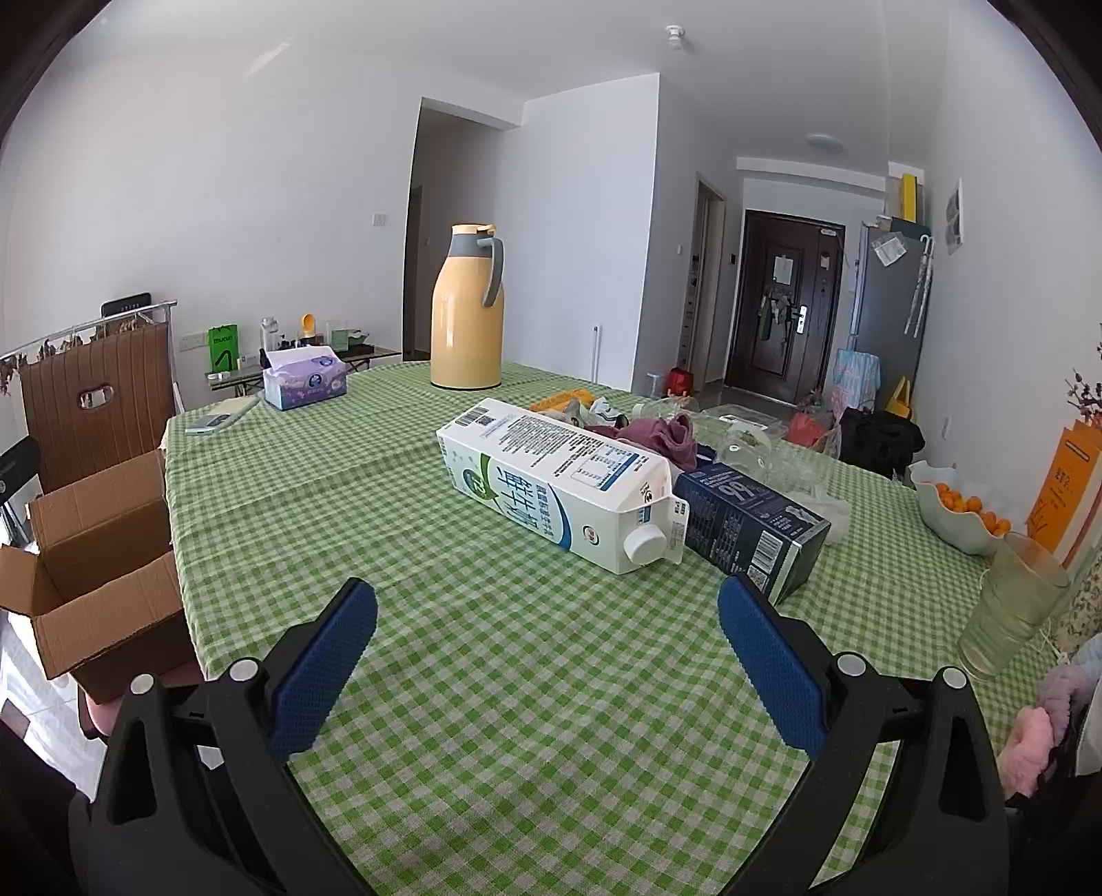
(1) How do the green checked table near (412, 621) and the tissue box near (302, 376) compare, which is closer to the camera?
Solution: the green checked table
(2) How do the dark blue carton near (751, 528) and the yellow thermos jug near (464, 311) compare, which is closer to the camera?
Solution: the dark blue carton
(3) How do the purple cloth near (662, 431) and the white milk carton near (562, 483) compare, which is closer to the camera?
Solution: the white milk carton
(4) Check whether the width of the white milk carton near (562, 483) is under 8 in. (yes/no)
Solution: yes
